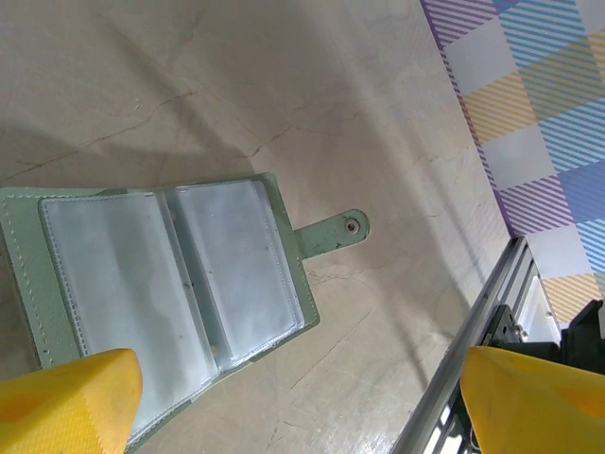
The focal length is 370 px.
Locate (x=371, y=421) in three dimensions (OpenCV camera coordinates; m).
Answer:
(0.053, 0.140, 0.267)

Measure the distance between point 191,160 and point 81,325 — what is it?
0.358 feet

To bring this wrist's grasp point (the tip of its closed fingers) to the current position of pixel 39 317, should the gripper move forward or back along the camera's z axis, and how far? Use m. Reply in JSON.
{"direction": "forward", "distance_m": 0.029}

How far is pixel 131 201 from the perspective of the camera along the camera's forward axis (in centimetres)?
16.9

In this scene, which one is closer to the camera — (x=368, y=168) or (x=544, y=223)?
(x=368, y=168)

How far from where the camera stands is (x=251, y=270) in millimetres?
214

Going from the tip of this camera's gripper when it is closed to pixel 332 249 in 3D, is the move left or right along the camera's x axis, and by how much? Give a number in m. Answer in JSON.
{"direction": "right", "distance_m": 0.022}

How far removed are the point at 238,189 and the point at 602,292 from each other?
0.679 metres

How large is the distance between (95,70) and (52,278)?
11.3 cm

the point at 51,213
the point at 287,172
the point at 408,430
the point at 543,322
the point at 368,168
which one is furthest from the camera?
the point at 543,322

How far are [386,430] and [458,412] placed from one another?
121 millimetres

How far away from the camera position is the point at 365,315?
0.290 m

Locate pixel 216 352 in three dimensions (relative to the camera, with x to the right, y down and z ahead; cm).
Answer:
(-4.0, 6.2, 18.5)

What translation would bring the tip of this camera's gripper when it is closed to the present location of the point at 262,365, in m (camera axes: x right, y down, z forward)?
(-0.021, 0.044, 0.120)

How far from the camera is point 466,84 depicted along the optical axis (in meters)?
0.632

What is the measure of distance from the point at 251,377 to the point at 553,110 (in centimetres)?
61.8

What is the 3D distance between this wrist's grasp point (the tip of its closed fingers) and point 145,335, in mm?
91

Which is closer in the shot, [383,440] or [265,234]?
[265,234]

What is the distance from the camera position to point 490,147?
2.103 feet

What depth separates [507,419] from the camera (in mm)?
75

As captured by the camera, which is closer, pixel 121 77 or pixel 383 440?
pixel 121 77

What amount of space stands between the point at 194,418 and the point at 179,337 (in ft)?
0.142

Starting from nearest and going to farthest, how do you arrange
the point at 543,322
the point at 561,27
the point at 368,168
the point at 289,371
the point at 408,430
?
the point at 289,371, the point at 408,430, the point at 368,168, the point at 561,27, the point at 543,322

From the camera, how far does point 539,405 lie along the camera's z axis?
0.213 feet

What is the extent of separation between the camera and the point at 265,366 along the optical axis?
0.704 feet

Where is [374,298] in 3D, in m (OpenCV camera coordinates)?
(0.063, 0.057, 0.303)

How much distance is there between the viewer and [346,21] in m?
0.382
